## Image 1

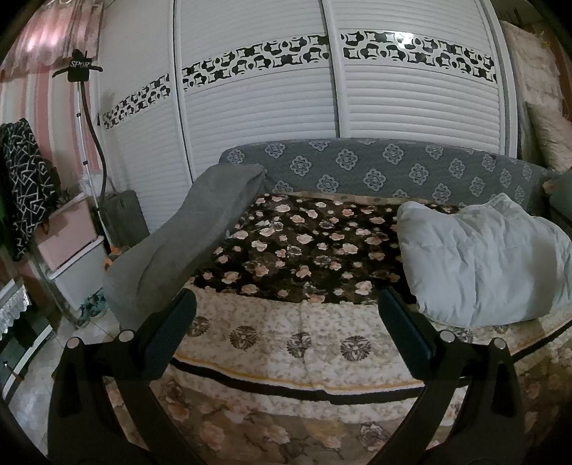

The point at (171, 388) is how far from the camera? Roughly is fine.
23 cm
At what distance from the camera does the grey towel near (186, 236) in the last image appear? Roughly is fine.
52 cm
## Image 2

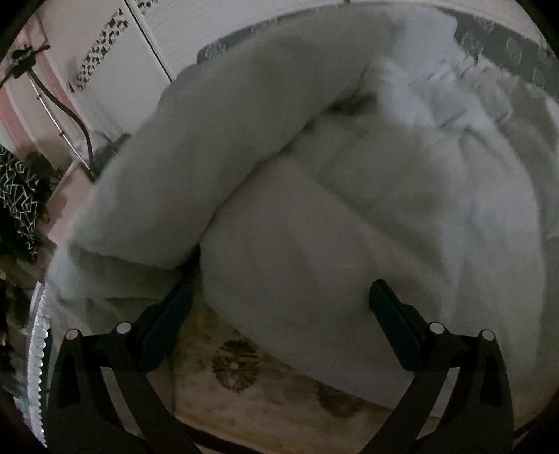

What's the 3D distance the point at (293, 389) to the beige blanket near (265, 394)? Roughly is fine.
2 cm
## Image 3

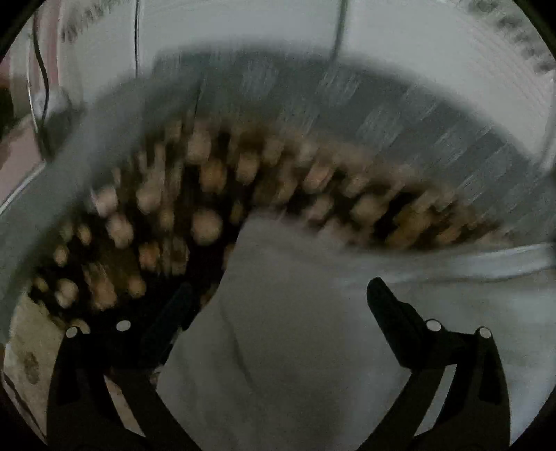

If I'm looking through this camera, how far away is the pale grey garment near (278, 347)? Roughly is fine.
18 cm
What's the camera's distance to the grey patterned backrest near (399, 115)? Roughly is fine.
37 cm
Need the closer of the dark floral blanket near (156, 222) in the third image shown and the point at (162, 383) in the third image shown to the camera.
the point at (162, 383) in the third image shown
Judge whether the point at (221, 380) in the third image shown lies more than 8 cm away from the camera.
yes
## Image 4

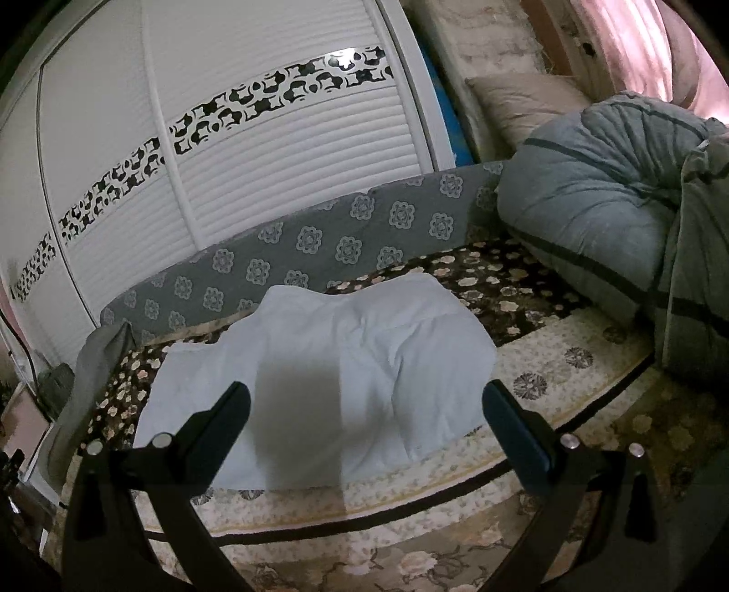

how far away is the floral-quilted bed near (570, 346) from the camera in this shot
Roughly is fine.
35 cm
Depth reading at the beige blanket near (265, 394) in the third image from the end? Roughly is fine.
11 cm
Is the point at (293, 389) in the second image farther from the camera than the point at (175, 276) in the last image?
no
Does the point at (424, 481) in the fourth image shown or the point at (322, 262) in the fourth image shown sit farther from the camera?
the point at (322, 262) in the fourth image shown
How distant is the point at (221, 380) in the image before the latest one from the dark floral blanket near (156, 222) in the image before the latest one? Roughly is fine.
21 cm
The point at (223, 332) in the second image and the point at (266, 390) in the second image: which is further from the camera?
the point at (223, 332) in the second image
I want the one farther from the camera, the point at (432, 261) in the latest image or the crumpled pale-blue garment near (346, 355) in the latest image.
the point at (432, 261) in the latest image
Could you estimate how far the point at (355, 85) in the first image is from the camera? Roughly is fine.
83 cm
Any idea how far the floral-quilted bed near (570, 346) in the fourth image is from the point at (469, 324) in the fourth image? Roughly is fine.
21 cm
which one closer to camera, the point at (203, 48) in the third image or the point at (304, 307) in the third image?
the point at (304, 307) in the third image
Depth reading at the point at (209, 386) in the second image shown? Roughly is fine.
12 cm
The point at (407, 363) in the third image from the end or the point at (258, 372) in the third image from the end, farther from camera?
the point at (258, 372) in the third image from the end
